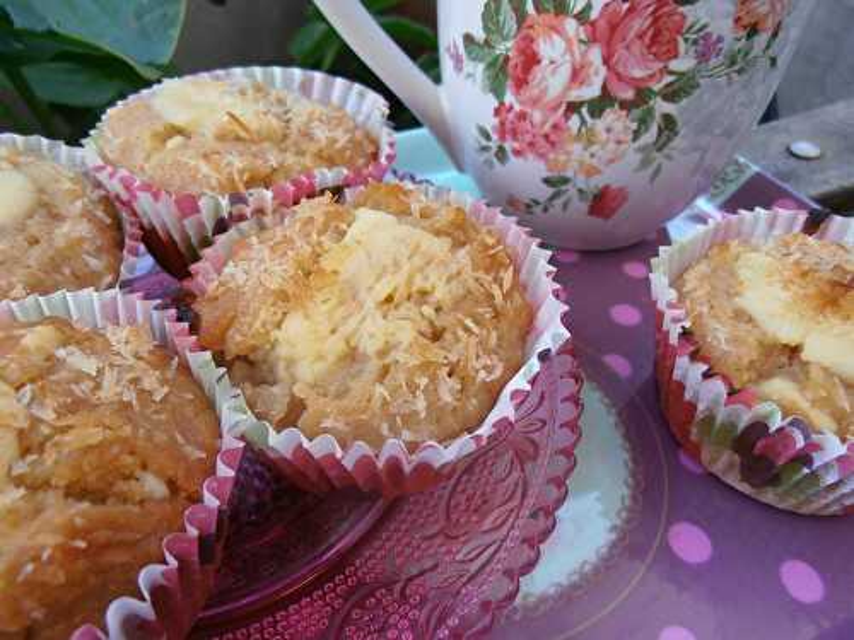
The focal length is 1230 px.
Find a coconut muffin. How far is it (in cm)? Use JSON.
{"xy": [371, 320], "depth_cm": 23.6}
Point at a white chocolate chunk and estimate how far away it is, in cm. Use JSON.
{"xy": [771, 299], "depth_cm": 24.9}
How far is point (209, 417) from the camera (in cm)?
22.5
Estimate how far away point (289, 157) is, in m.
0.280
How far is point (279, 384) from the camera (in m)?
0.236
